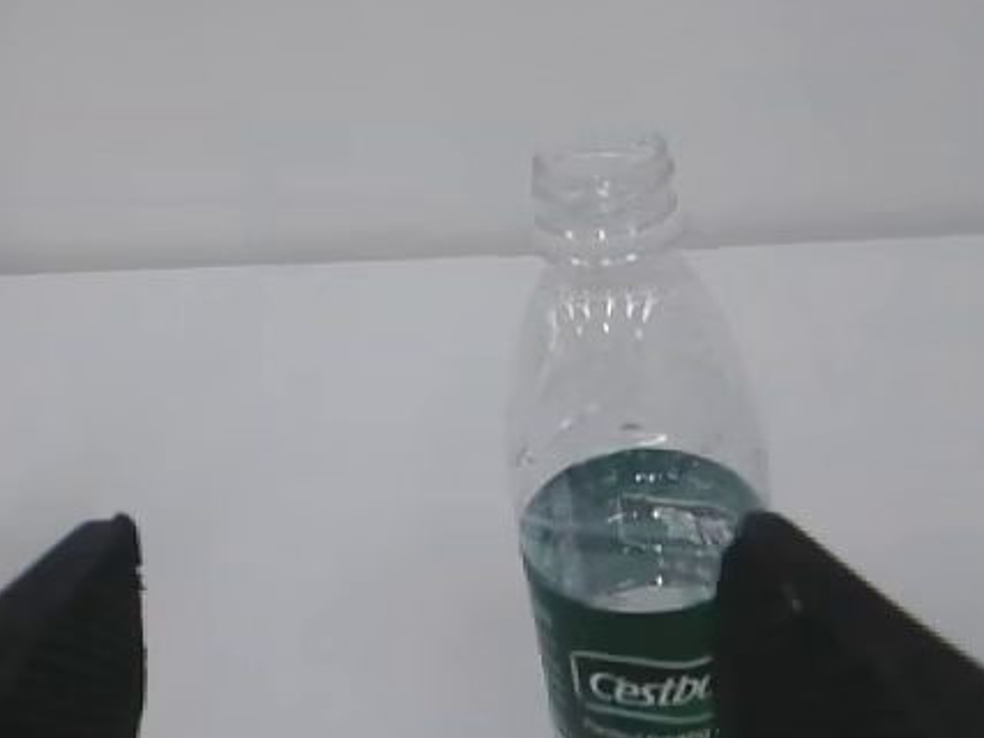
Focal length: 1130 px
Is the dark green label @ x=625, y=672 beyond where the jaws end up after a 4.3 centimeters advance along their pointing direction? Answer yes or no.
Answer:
yes
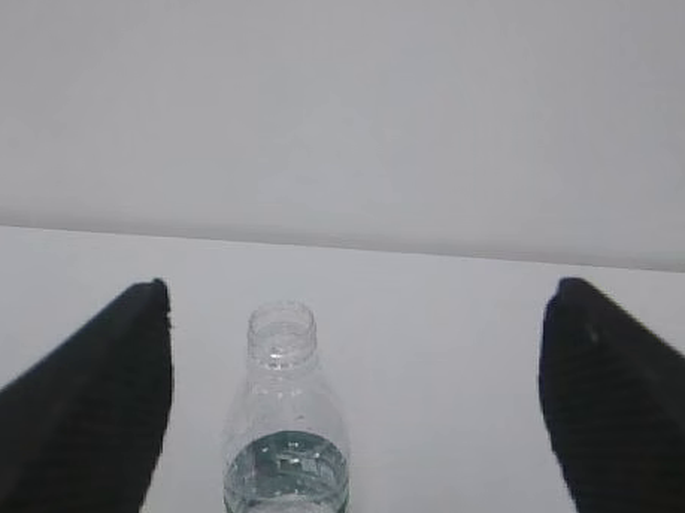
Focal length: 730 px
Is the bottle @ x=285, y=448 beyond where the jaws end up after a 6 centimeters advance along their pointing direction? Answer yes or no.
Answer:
yes
